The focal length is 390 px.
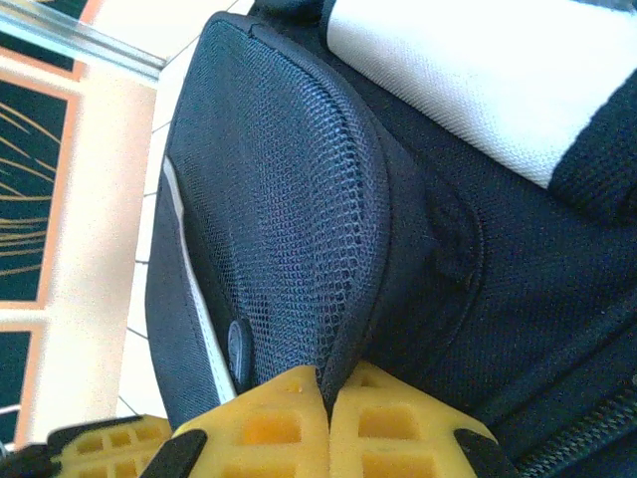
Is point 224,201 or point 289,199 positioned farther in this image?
point 224,201

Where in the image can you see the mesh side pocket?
[283, 198]

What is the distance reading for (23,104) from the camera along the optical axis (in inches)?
21.86

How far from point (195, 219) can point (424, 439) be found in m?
0.141

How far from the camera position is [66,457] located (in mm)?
164

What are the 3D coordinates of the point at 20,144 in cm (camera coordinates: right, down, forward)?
(-42.4, -14.0, 55.4)

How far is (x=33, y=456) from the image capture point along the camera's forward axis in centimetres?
16.3

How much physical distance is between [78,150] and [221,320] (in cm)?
58.2

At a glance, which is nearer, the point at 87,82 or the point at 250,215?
the point at 250,215

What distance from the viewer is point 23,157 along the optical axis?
0.556 metres

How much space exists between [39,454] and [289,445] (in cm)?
16.4

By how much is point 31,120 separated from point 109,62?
145mm

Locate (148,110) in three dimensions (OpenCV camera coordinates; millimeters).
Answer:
(-281, -221, 649)

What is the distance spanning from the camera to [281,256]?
0.361 ft

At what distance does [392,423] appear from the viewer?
0.071m

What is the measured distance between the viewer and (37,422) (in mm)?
565

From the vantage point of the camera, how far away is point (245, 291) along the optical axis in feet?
0.427
